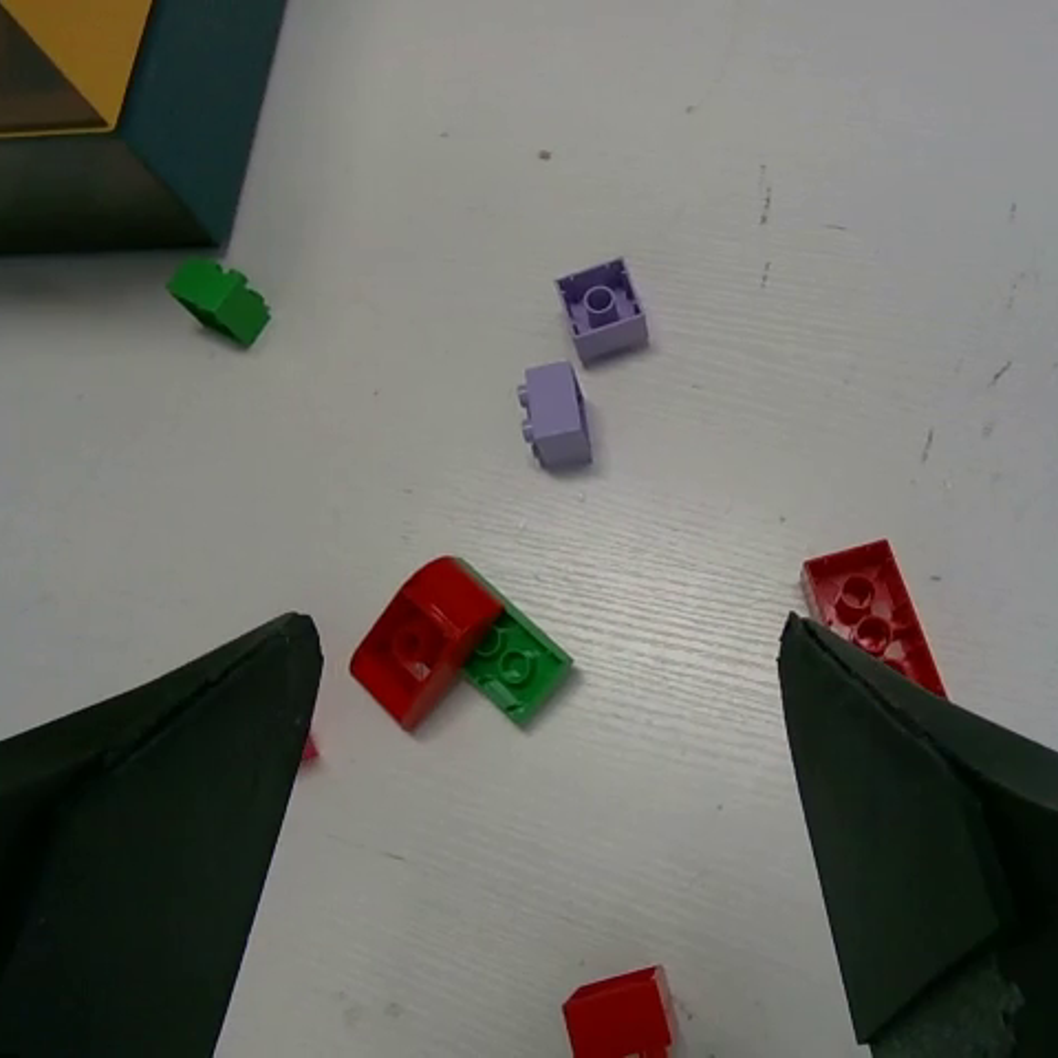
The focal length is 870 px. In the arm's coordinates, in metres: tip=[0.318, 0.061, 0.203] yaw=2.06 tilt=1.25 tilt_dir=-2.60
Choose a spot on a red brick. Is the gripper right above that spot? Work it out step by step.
Red brick: pixel (876, 613)
Going straight down, the gripper lands at: (646, 761)
Offset right in the image ≈ 0.086 m
Offset up in the image ≈ 0.049 m
Image right, in the arm's axes = (cos(yaw), sin(yaw)) = (cos(2.06), sin(2.06)) = (-0.470, 0.883)
Image up, in the arm's axes = (-sin(yaw), cos(yaw)) = (-0.883, -0.470)
Move = offset right * image right + offset up * image up = 0.086 * (-0.470, 0.883) + 0.049 * (-0.883, -0.470) = (-0.084, 0.053) m
New position = tip + move = (0.318, 0.061) + (-0.084, 0.053) = (0.234, 0.114) m
Distance to move = sqrt((-0.084)^2 + 0.053^2) = 0.099 m
Lined up (within 0.02 m)? 0.099 >= 0.02, so no
